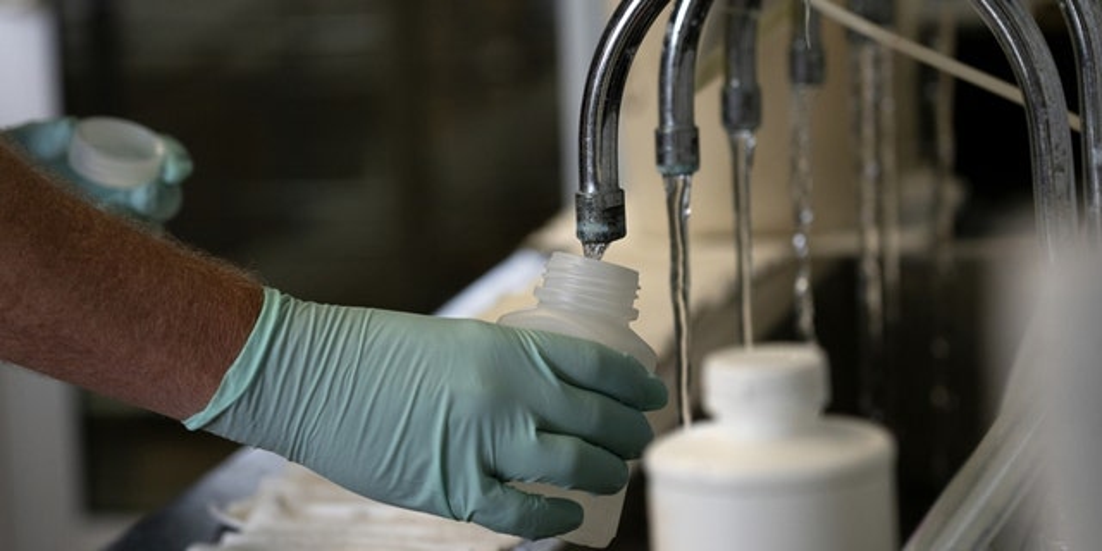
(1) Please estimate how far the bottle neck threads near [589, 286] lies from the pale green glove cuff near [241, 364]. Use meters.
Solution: around 0.20 metres
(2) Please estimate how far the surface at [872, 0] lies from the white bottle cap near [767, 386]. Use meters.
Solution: around 1.00 metres
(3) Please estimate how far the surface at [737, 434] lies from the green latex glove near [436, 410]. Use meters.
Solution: around 0.35 metres
